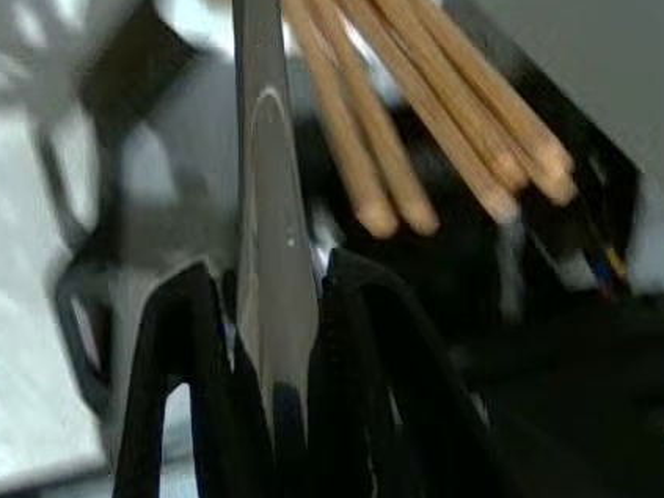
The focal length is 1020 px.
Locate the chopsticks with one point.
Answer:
(421, 93)

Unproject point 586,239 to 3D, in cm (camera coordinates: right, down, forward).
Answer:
(18.7, -0.5, 80.3)

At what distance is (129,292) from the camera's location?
2.441 feet

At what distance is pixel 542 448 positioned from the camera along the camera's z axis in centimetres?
42.0

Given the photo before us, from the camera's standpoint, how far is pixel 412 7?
0.930 feet

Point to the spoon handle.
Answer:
(259, 134)

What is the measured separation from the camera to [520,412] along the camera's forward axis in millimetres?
448

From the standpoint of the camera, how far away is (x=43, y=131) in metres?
0.982

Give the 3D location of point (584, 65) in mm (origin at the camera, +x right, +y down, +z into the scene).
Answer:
(77, -57, 341)

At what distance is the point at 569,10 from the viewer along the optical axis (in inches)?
13.71

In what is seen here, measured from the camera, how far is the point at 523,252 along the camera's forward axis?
0.806 m

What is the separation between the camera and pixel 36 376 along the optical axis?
42.37 inches
